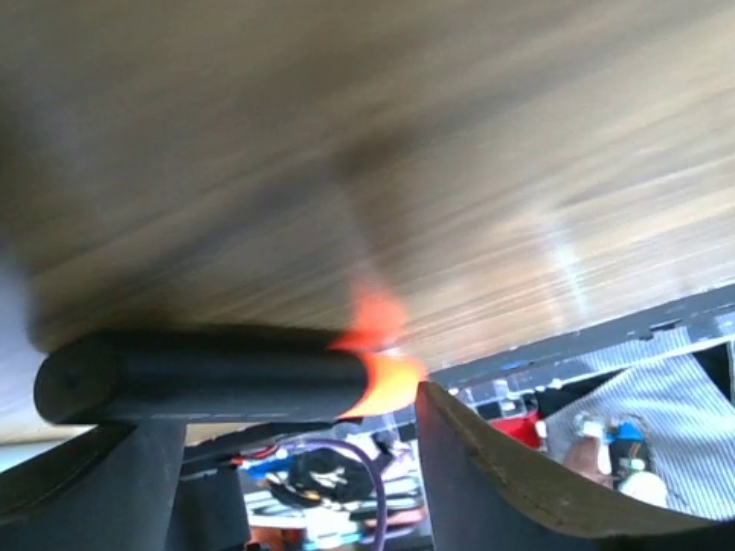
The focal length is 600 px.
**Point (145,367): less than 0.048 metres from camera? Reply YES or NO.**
NO.

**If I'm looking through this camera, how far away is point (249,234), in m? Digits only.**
0.070

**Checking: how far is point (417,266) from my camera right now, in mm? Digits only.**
103

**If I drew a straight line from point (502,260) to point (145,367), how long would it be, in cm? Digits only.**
6.7

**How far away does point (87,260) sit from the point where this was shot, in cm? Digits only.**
6.5

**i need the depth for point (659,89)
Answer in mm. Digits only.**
64

